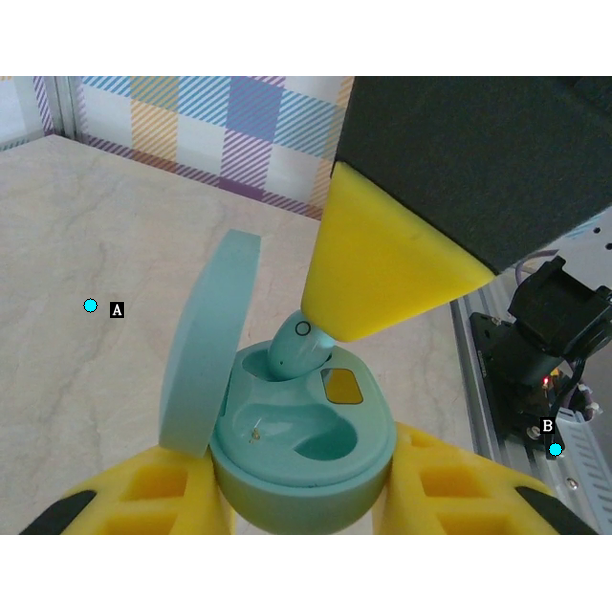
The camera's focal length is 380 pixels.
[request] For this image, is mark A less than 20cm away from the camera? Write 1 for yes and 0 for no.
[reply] 0
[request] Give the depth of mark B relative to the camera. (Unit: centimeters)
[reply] Measured from the camera, mark B is 37.2cm away.
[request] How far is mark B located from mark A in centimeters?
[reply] Mark A lies at a distance from mark B of about 49.0cm.
